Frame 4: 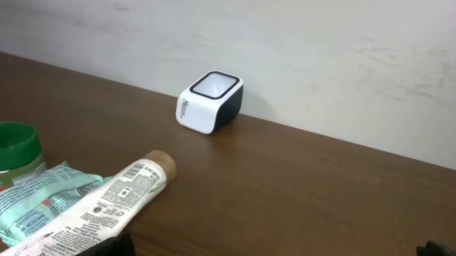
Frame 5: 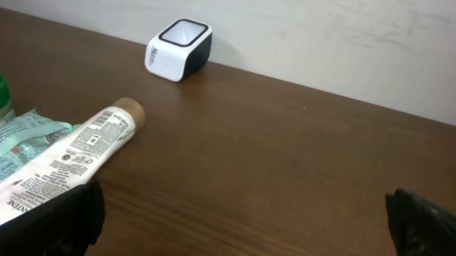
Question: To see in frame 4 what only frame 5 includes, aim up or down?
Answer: down

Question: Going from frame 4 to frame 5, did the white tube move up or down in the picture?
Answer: up

